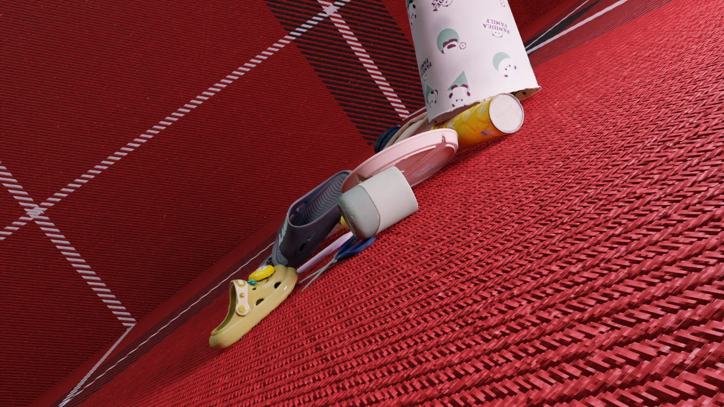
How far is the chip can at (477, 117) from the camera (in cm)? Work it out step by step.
Opposite edges: (431, 129), (514, 96)
Actual size across the line of sight: about 16.4 cm
Size in the image = sqrt((514 - 431)^2 + (129 - 96)^2) = 89 px
Focal length: about 520 px
Depth = focal length * actual size / size in the image = 520 * 16.4 / 89 = 95.8 cm
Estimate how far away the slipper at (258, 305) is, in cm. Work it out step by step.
Opposite edges: (209, 344), (295, 269)
Actual size across the line of sight: about 19.3 cm
Size in the image = sqrt((295 - 209)^2 + (344 - 269)^2) = 114 px
Depth = focal length * actual size / size in the image = 520 * 19.3 / 114 = 88.0 cm
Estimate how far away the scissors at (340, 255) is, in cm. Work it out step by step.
Opposite edges: (302, 288), (374, 236)
Actual size across the line of sight: about 14.9 cm
Size in the image = sqrt((374 - 302)^2 + (288 - 236)^2) = 89 px
Depth = focal length * actual size / size in the image = 520 * 14.9 / 89 = 87.1 cm
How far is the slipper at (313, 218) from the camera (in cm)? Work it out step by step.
Opposite edges: (346, 170), (277, 264)
Actual size across the line of sight: about 24.2 cm
Size in the image = sqrt((346 - 277)^2 + (264 - 170)^2) = 117 px
Depth = focal length * actual size / size in the image = 520 * 24.2 / 117 = 107.6 cm
